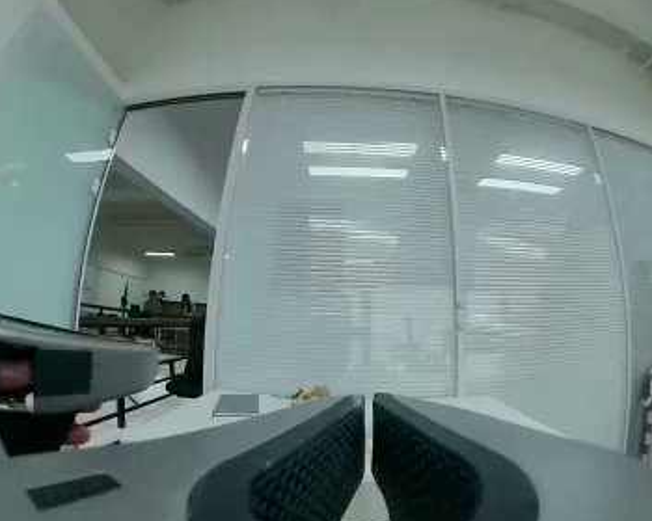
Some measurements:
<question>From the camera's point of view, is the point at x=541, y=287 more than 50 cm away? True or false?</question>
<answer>true</answer>
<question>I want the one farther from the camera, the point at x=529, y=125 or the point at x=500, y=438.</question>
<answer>the point at x=529, y=125</answer>
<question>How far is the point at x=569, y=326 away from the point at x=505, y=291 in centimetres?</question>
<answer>about 43.0 cm</answer>
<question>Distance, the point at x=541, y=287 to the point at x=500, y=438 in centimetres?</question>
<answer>about 150.0 cm</answer>
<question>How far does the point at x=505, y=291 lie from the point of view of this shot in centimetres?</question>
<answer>about 117.0 cm</answer>
